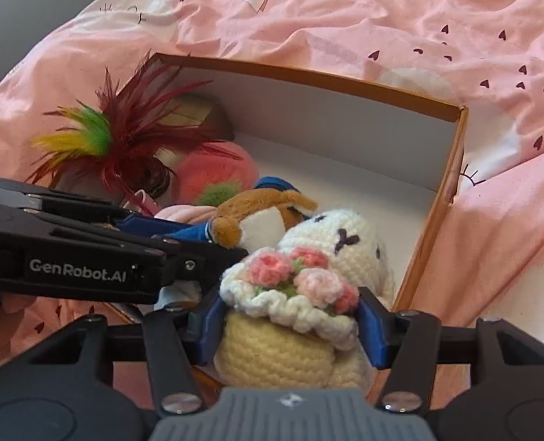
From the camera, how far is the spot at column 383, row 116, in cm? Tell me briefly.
26.5 centimetres from the camera.

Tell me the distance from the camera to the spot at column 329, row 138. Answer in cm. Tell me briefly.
Around 33.1 centimetres.

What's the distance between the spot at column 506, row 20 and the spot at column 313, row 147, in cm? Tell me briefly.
~33.0 centimetres

